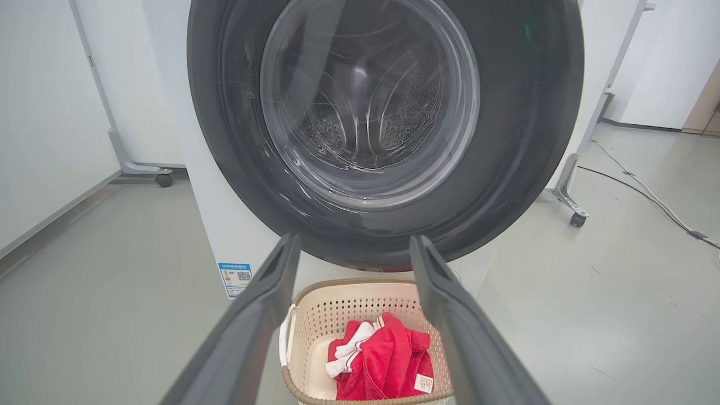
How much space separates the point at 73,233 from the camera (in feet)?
2.645

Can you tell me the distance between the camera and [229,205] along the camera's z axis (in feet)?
1.606

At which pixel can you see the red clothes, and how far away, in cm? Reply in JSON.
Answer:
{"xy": [388, 363], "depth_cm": 41.5}

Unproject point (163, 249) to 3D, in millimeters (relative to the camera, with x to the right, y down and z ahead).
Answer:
(-555, 142, 768)

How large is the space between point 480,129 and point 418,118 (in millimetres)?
101

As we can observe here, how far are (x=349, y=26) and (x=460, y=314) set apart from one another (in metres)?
0.408

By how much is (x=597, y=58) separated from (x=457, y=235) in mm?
932

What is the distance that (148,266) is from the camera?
0.710 m

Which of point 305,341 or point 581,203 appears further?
point 581,203

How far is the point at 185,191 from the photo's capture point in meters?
1.048

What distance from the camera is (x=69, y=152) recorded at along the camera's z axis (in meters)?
0.794

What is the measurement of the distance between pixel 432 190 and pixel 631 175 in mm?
1756

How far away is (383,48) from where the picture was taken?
396 millimetres

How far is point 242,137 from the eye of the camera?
414 mm

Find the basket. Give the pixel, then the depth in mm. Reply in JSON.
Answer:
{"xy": [349, 298], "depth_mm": 534}

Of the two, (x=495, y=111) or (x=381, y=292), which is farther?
(x=381, y=292)

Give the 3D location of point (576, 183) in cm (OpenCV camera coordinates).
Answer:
(106.1, -7.7, 133.1)

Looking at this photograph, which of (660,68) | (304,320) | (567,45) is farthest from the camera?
(660,68)

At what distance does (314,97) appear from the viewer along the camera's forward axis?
438mm
